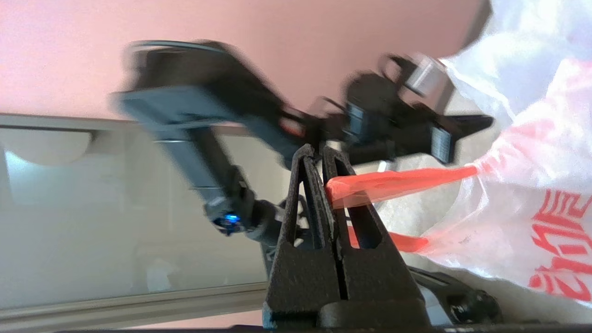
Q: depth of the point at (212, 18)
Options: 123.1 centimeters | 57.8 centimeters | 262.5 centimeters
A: 57.8 centimeters
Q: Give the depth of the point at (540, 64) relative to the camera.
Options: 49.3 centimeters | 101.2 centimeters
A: 49.3 centimeters
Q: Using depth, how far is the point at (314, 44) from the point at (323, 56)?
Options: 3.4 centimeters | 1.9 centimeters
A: 3.4 centimeters
